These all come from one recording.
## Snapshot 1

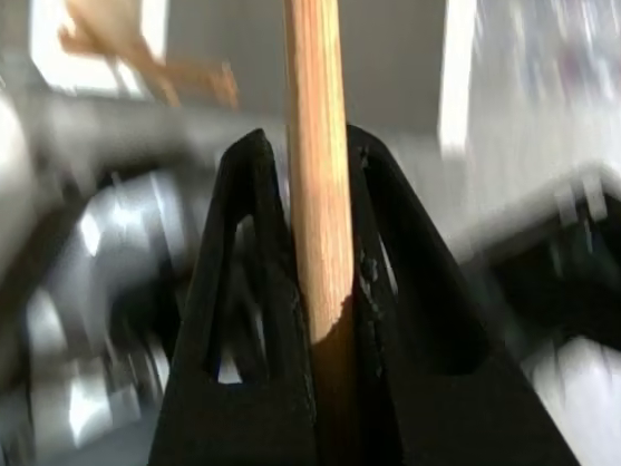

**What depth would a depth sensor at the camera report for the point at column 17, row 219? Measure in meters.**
1.008

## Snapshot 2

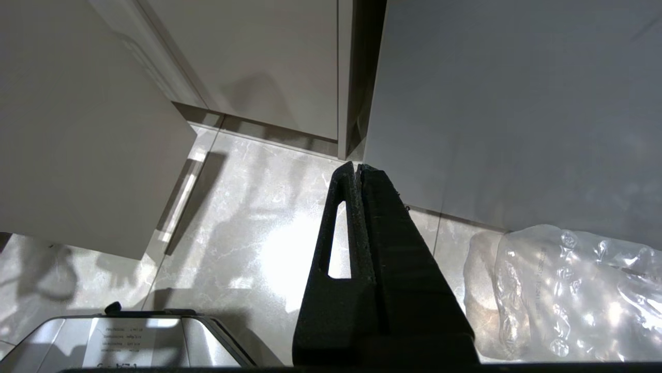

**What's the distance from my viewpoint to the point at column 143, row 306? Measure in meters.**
0.779

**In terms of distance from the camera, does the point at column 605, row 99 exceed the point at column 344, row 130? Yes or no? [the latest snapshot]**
No

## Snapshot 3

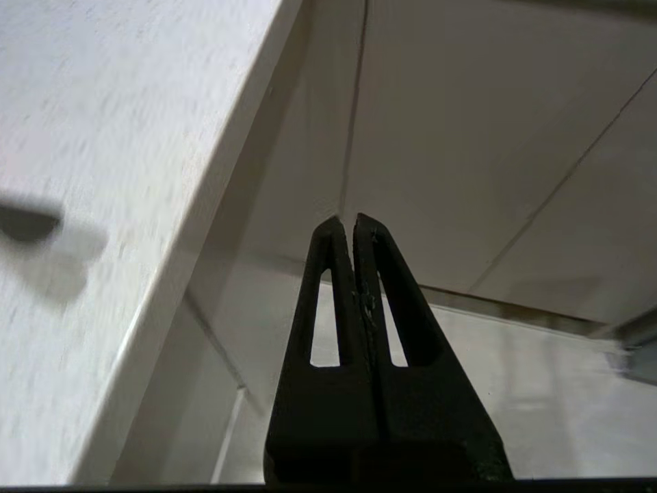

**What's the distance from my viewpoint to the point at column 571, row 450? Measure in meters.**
1.001

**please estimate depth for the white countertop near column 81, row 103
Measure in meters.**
0.230

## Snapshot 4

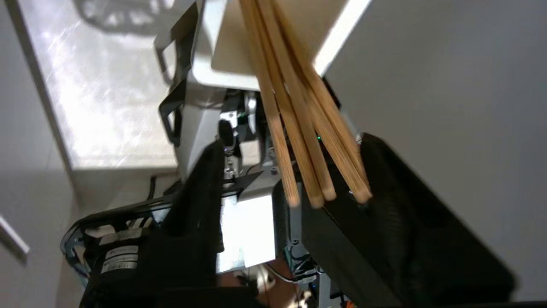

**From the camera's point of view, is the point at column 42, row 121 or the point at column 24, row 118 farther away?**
point at column 42, row 121

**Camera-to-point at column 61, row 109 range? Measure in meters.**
0.805

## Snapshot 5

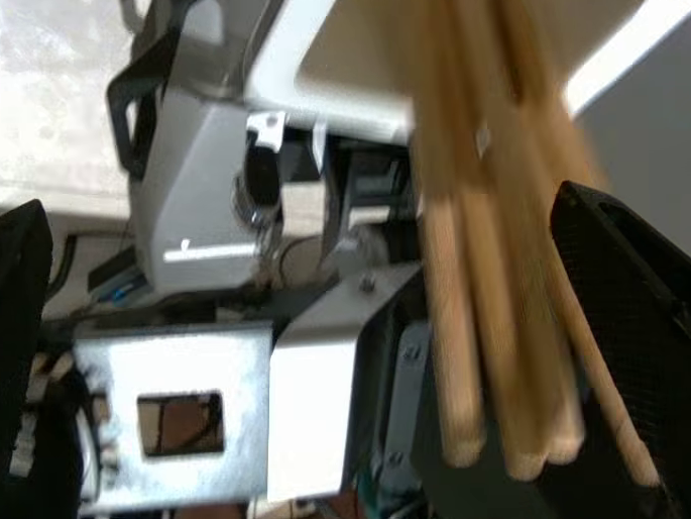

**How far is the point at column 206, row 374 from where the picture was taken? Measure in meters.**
0.385

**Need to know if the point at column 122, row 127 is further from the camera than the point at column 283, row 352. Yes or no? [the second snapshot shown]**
No

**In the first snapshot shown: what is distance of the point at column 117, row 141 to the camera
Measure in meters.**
1.075

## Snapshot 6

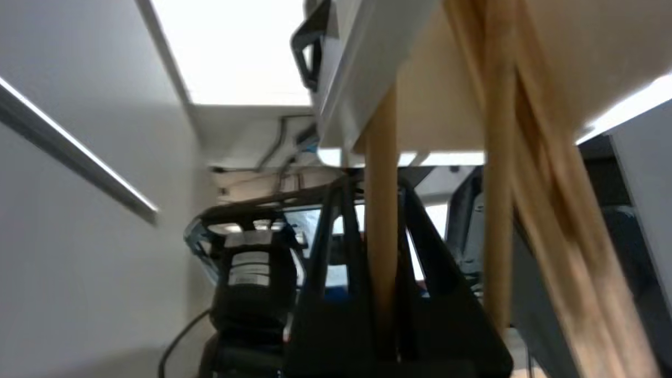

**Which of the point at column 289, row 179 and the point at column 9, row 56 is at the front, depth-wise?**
point at column 9, row 56

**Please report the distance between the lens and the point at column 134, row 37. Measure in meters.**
0.617

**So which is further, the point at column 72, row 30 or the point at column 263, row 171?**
point at column 263, row 171

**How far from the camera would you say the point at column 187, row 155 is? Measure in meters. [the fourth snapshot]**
0.725

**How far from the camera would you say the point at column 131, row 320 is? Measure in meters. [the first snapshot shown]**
0.837

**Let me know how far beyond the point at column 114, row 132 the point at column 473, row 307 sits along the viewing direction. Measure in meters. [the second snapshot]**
0.237

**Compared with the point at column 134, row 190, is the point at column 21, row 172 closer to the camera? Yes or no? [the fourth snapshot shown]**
Yes

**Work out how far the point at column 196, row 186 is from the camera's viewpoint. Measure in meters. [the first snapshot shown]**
0.878

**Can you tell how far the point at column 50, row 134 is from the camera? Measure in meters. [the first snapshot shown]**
1.018

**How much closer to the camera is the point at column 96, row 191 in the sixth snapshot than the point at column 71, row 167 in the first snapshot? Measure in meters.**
0.595

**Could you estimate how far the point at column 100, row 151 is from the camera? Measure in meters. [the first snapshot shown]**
1.064

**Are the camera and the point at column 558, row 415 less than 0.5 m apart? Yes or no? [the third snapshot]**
No

